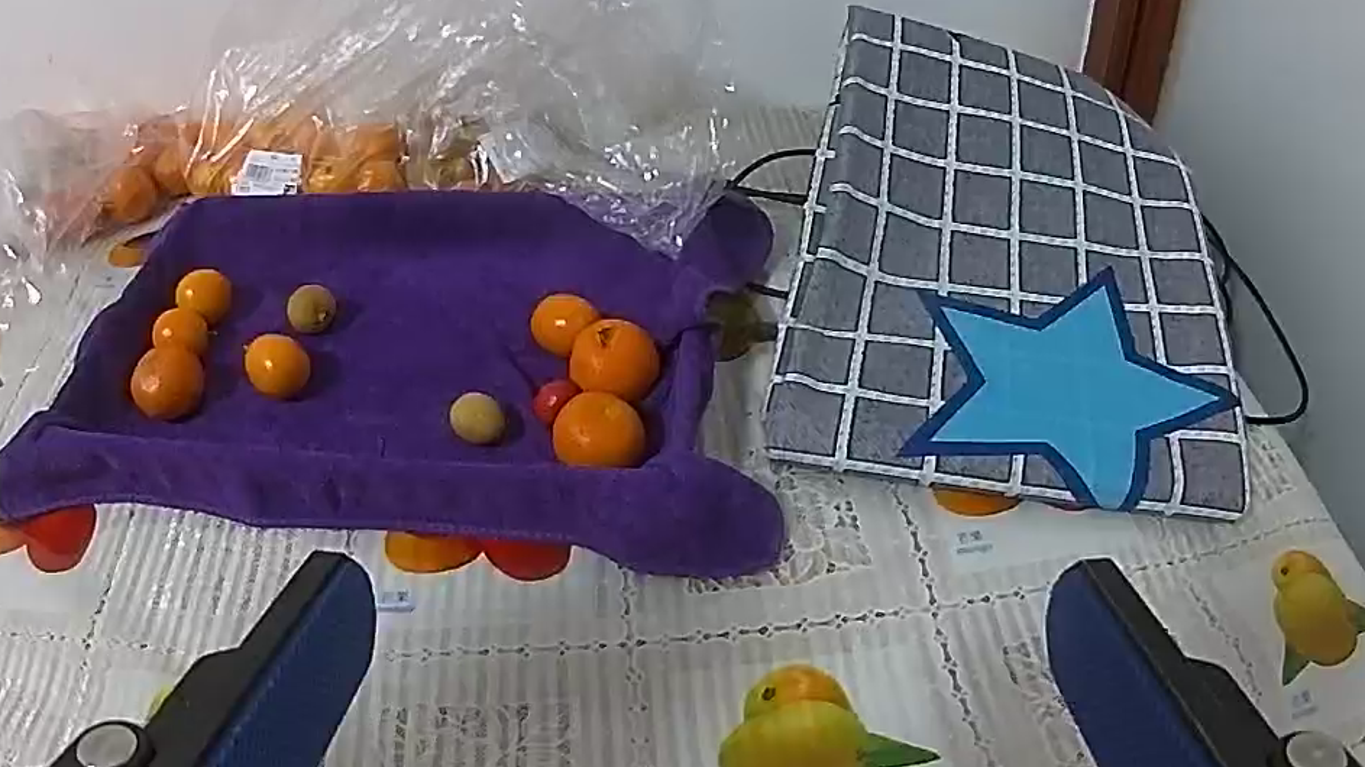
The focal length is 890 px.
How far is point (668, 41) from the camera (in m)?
0.46
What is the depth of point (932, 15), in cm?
66.0
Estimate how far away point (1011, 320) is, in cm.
44.5
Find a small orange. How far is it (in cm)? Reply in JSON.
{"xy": [617, 358], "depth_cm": 40.6}
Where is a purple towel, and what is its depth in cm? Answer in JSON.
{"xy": [440, 280], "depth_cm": 49.6}
